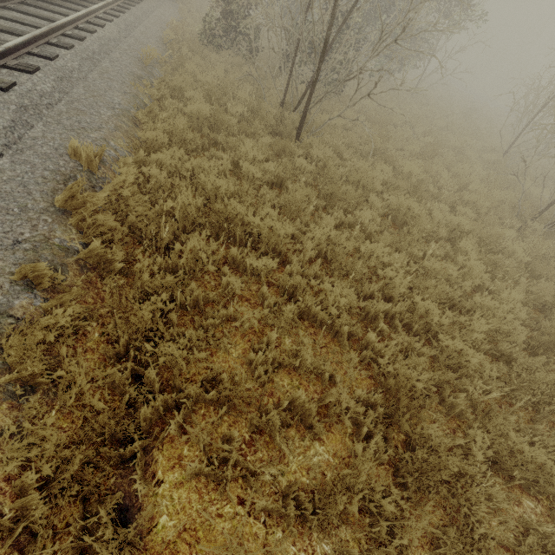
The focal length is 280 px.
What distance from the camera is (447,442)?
2.89 meters

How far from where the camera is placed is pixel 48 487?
204cm

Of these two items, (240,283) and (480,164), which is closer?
(240,283)

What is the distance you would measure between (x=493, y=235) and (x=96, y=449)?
7926 mm

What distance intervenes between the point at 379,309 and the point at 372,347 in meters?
0.60

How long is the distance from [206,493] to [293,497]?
0.77 meters

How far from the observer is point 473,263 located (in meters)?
5.12

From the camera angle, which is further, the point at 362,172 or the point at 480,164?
the point at 480,164

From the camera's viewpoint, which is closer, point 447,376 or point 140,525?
point 140,525

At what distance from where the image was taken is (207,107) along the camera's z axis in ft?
21.7

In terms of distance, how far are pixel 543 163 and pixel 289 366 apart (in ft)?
64.2

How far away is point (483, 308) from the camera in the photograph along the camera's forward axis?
4602 mm

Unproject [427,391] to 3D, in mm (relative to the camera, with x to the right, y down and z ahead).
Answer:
(1909, 1447, 3521)

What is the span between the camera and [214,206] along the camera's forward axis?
3.92 metres

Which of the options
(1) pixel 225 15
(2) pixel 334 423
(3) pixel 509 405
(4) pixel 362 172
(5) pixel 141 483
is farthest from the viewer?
(1) pixel 225 15

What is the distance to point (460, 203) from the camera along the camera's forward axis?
7652 mm

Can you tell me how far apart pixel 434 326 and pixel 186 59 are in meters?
11.3

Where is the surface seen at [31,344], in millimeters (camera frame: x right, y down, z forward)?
(-1985, 543, 2240)

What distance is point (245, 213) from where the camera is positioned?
454 centimetres

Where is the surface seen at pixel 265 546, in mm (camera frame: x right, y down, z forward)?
(-96, 2204, 2271)

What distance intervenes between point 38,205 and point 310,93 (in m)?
6.24

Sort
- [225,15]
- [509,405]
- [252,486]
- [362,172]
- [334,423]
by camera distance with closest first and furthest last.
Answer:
[252,486], [334,423], [509,405], [362,172], [225,15]

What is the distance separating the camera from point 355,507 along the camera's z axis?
83.8 inches
